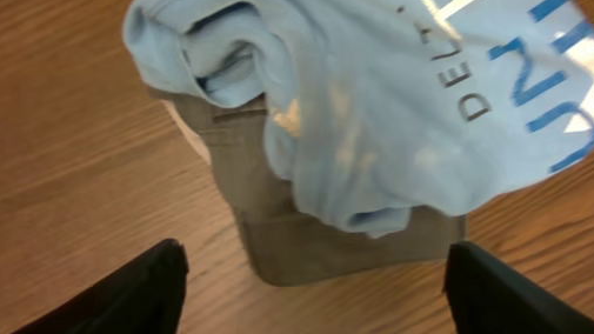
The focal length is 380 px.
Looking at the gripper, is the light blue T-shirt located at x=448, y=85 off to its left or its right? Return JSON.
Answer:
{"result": "right"}
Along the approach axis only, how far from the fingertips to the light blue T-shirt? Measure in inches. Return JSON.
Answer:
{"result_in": 4.2}
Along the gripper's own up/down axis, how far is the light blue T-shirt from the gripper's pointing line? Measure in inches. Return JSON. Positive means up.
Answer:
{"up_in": 0.3}
